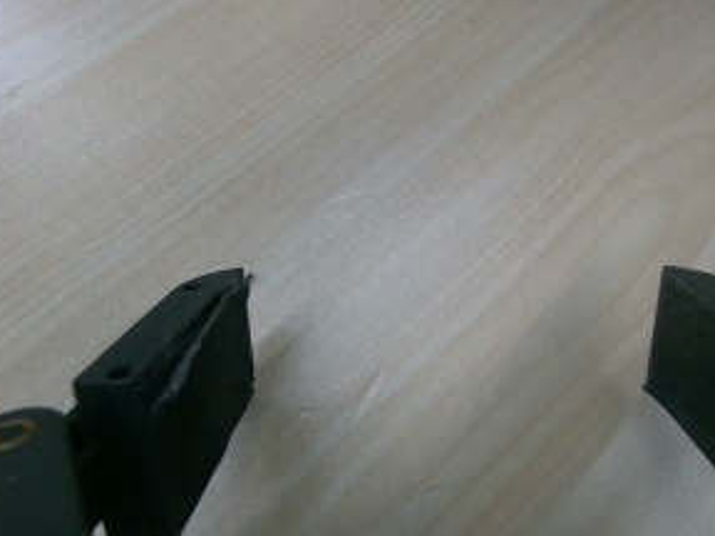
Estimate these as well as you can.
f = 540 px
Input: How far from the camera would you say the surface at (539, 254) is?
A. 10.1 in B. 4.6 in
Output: B
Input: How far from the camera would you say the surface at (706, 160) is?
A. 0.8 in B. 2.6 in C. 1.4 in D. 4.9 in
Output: D
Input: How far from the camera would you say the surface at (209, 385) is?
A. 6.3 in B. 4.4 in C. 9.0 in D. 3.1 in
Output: D
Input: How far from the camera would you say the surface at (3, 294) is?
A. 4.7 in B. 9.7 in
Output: A
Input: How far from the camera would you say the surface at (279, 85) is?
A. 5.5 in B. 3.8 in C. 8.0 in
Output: A
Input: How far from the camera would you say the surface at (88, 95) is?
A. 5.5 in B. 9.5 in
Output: A
